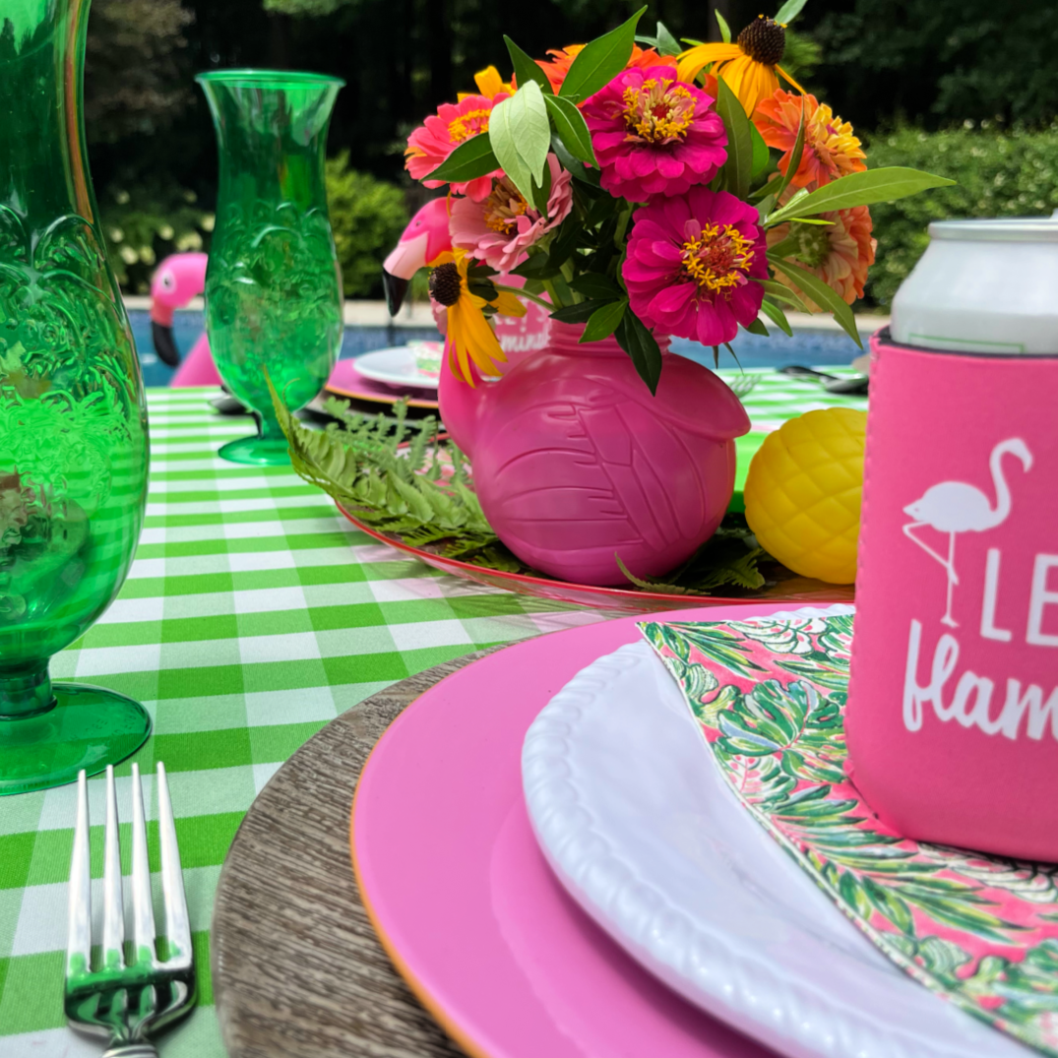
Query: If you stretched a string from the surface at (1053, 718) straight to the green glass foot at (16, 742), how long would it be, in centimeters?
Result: Roughly 27.7 centimeters in a straight line.
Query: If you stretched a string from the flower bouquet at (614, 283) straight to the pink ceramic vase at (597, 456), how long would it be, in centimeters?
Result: Roughly 6.2 centimeters in a straight line.
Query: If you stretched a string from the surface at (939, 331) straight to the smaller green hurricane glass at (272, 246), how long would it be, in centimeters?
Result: Roughly 49.2 centimeters in a straight line.
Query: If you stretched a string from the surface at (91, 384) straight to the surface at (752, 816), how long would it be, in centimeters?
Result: Roughly 21.5 centimeters in a straight line.
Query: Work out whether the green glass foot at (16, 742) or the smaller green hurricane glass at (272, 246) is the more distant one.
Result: The farther one is the smaller green hurricane glass.
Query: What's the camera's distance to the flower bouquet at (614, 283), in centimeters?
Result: About 48.8 centimeters.
